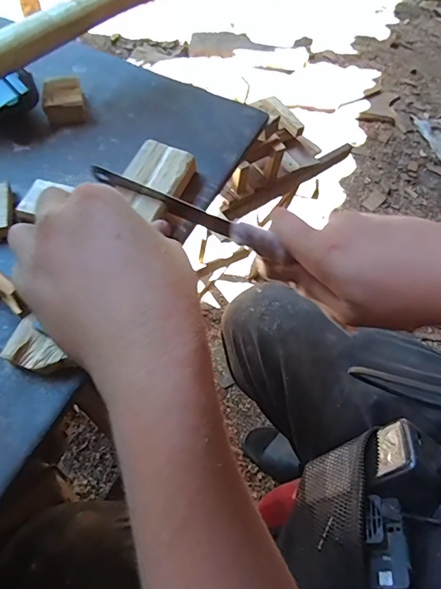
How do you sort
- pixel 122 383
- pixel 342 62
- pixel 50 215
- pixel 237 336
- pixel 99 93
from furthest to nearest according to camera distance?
pixel 342 62 → pixel 237 336 → pixel 99 93 → pixel 50 215 → pixel 122 383

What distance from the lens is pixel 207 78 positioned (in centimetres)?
168.7

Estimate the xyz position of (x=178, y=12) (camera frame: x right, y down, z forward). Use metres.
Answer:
(-0.205, -1.361, 2.038)

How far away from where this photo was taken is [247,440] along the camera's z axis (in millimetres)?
935

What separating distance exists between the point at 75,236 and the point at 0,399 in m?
0.114

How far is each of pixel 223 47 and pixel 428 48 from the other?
0.995 m

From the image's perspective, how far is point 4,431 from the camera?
23.2cm

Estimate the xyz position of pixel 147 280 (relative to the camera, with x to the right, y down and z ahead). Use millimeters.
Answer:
(-33, -7, 192)

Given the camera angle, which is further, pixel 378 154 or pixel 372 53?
pixel 372 53

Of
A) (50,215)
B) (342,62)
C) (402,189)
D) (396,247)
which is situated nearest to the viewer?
(50,215)

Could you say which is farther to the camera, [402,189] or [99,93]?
[402,189]

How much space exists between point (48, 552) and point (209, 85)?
1.710m

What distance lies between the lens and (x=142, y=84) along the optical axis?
1.286 ft

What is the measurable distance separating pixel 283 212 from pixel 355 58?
1.937m

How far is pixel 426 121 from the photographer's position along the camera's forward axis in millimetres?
1659

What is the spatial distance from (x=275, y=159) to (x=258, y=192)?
66 millimetres

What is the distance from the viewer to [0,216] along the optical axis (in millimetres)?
295

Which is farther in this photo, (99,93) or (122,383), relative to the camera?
(99,93)

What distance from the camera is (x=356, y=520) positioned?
1.121ft

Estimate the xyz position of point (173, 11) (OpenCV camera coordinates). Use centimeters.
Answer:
(-22.8, -135.8, 202.3)

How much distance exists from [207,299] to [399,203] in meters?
0.752

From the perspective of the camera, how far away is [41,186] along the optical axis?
0.311m

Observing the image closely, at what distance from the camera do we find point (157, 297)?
0.189 metres
